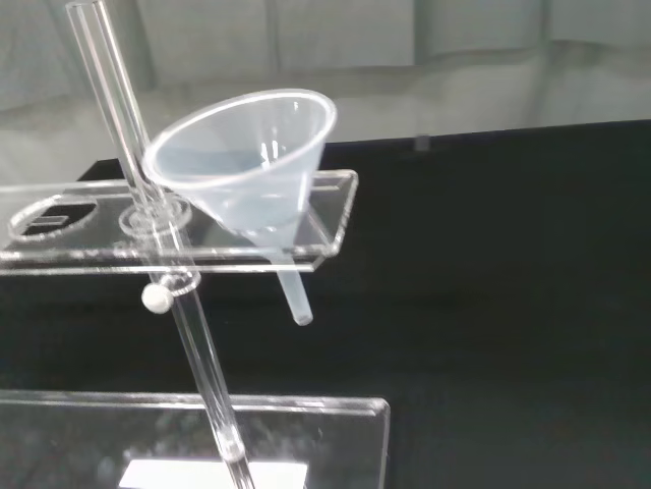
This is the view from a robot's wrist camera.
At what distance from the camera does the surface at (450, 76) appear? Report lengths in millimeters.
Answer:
1172 millimeters
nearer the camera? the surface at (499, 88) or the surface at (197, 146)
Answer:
the surface at (197, 146)
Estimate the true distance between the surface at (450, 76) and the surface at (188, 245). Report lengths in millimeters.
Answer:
983 millimeters
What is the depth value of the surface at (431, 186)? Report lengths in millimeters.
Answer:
704 millimeters
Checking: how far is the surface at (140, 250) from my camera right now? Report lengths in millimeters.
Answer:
290 millimeters
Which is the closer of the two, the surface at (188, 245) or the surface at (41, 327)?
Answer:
the surface at (188, 245)
